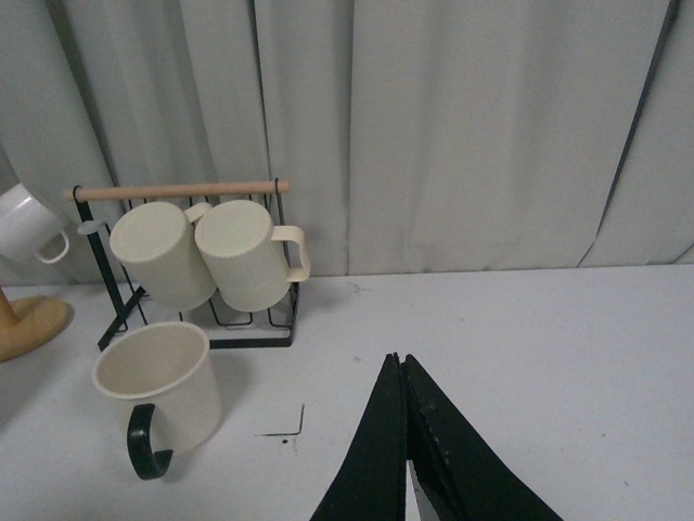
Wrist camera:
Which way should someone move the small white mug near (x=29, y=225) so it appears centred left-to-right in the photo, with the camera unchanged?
Right
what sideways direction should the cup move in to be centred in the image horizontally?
Right
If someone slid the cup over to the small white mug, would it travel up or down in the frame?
Up
